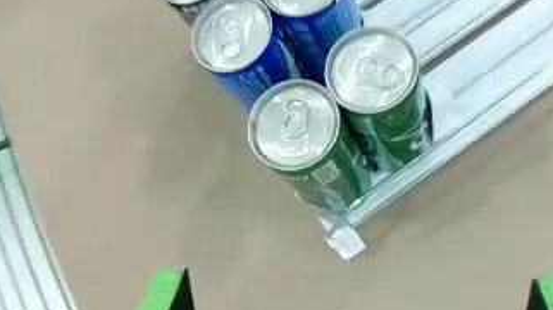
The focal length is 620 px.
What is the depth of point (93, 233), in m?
0.493
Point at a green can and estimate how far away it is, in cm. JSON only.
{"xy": [374, 81], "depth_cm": 33.6}
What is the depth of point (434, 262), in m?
0.433
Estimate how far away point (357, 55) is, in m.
0.342
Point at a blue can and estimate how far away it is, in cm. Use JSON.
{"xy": [236, 40], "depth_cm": 35.9}
